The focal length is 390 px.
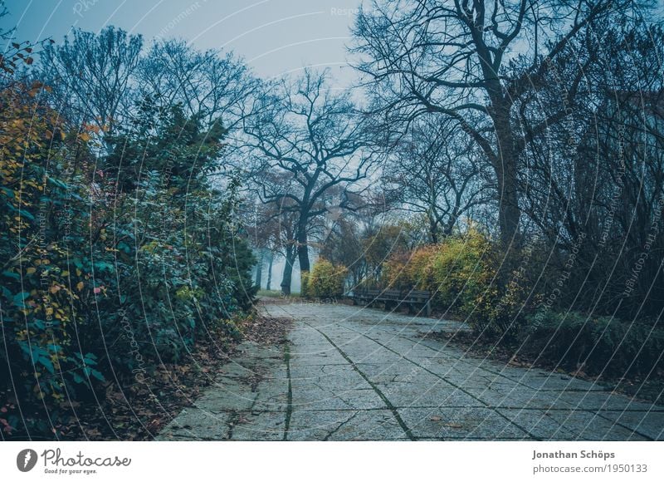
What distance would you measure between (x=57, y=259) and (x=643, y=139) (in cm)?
472

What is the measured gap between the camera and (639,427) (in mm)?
2365

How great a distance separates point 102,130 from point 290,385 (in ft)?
7.86

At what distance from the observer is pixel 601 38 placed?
12.2ft

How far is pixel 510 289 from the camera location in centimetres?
523

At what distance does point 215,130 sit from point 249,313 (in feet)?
13.8

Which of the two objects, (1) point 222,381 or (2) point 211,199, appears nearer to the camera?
(1) point 222,381

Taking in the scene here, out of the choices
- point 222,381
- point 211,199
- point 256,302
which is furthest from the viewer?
point 256,302

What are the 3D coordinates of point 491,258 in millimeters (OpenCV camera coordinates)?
(2377, 253, 5855)

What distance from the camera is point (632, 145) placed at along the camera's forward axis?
11.9ft

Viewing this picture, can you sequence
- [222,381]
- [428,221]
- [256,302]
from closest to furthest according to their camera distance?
[222,381]
[256,302]
[428,221]

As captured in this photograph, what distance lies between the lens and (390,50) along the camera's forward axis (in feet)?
20.4

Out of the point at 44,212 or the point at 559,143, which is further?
the point at 559,143

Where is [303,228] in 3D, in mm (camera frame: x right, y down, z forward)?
(-510, -229, 7016)

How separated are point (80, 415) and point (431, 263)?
8885 mm

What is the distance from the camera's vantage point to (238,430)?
231 cm

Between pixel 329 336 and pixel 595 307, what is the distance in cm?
359

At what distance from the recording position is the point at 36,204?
2.15 m

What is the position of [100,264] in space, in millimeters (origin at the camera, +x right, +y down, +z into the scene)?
(-1406, 143, 2385)

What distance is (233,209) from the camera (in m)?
4.78

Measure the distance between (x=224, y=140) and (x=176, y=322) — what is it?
2.50m

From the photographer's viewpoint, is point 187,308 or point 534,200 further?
point 534,200

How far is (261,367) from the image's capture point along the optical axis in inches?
159
